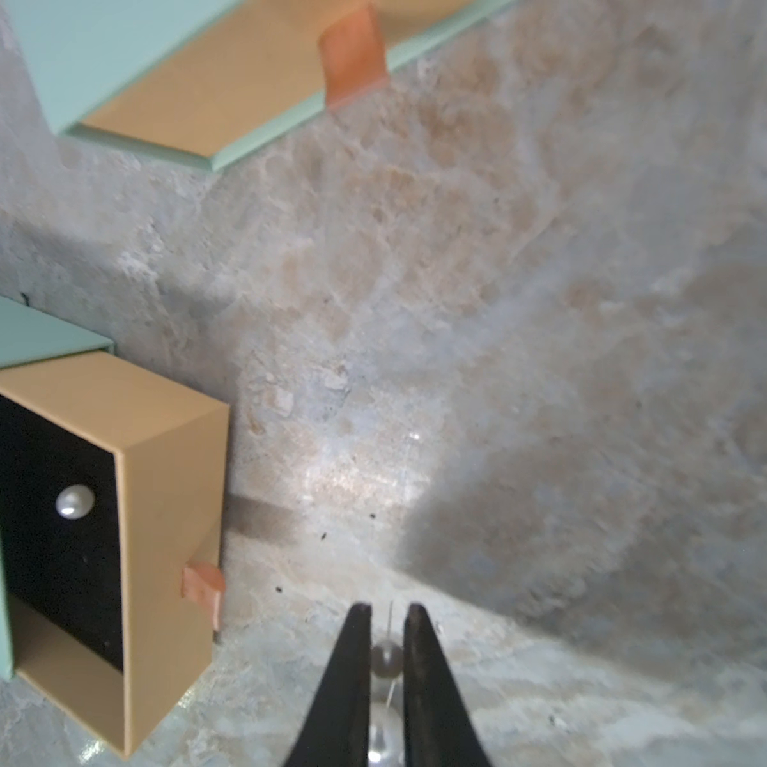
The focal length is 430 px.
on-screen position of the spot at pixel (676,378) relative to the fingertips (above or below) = above
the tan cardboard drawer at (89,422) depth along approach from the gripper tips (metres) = 0.015
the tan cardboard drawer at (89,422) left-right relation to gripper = left
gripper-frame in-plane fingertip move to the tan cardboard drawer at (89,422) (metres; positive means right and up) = -0.065, 0.041
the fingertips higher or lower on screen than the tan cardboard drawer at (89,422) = lower
